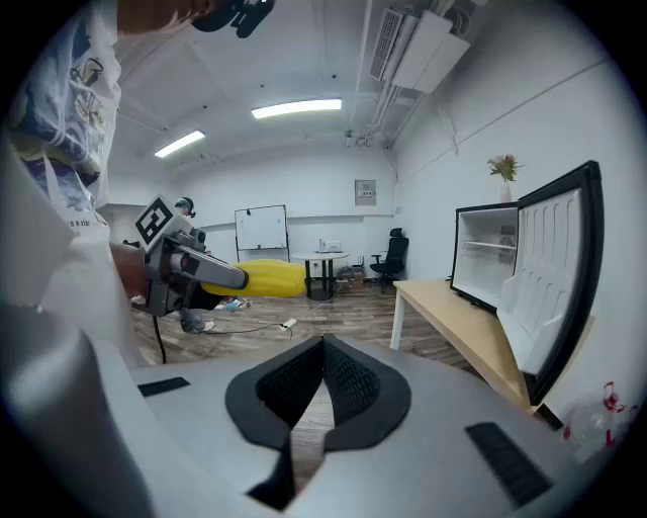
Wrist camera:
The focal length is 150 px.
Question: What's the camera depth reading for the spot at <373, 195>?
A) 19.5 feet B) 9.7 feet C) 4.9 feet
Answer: B

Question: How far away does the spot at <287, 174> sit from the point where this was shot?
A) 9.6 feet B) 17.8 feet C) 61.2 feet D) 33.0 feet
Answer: A

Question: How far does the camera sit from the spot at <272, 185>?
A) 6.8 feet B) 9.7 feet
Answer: B

